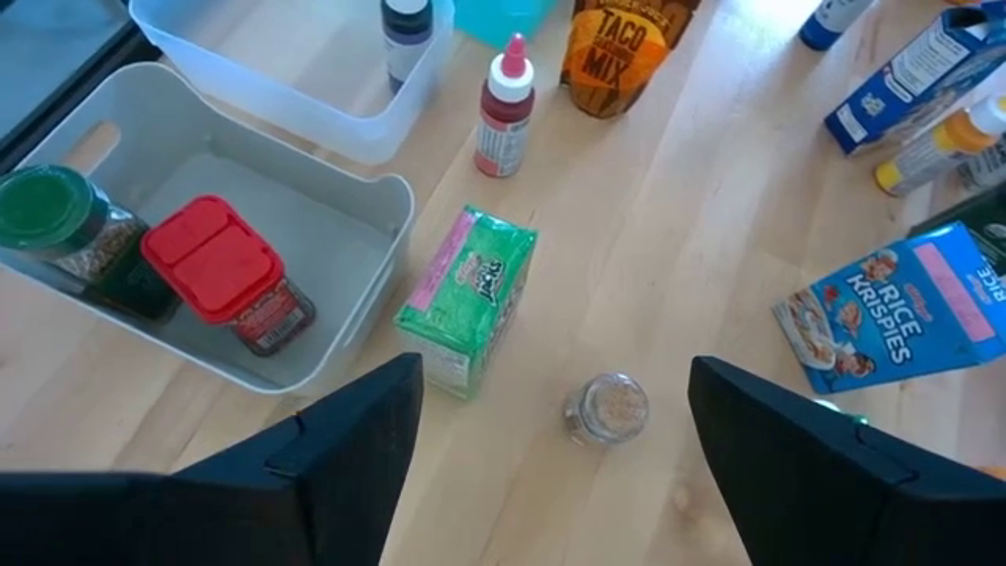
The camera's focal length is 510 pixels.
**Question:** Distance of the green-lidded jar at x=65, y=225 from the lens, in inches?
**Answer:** 8.9 in

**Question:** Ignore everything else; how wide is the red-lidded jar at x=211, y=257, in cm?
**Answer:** 4.7 cm

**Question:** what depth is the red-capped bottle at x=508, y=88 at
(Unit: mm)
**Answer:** 307 mm

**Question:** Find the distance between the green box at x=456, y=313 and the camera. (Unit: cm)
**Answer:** 22.4 cm

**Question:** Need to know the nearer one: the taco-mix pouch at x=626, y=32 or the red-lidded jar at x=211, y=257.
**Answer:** the red-lidded jar

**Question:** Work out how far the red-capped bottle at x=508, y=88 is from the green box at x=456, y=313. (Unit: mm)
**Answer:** 158 mm

